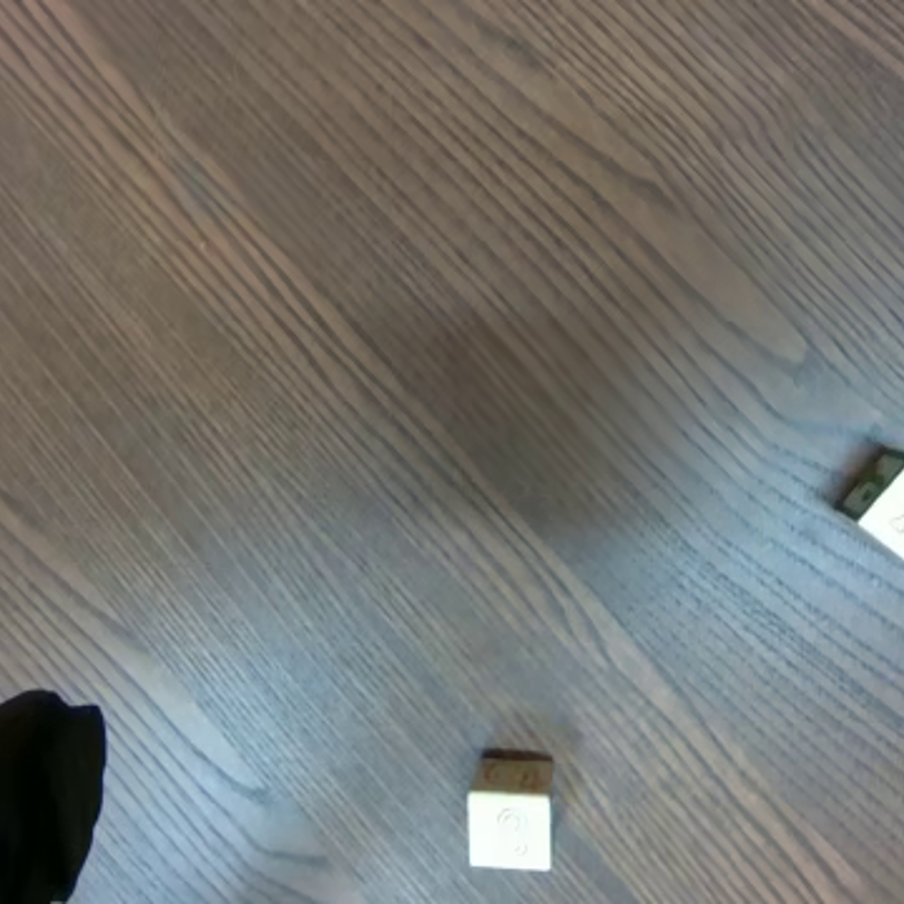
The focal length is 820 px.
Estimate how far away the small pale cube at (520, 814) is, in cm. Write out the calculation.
Real size ≈ 3.1 cm
Opposite edges: (468, 814), (551, 814)
Apparent size = 551 - 468 = 83 px
Distance = focal length × real size / apparent size = 820 × 3.1 / 83 = 30.6 cm
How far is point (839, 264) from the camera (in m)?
0.298
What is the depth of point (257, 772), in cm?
35.0
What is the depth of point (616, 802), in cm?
32.7
